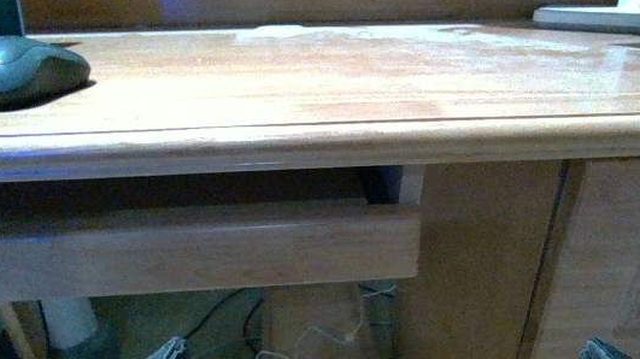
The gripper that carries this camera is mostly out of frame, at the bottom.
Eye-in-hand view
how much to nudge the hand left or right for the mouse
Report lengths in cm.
21.5 centimetres left
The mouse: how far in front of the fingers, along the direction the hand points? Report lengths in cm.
about 23.5 centimetres
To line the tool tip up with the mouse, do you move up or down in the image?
up
